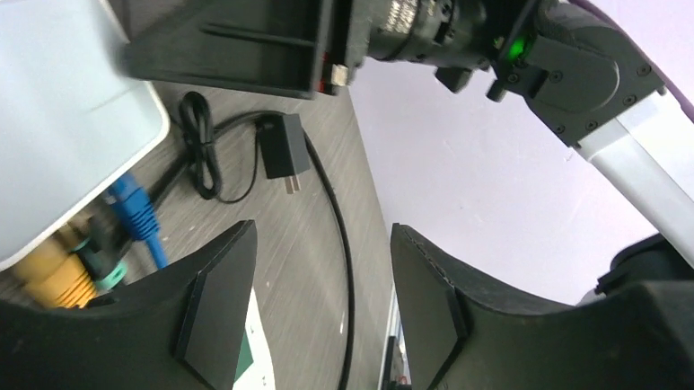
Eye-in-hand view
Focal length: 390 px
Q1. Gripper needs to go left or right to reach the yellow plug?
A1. left

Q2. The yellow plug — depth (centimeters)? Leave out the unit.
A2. 13

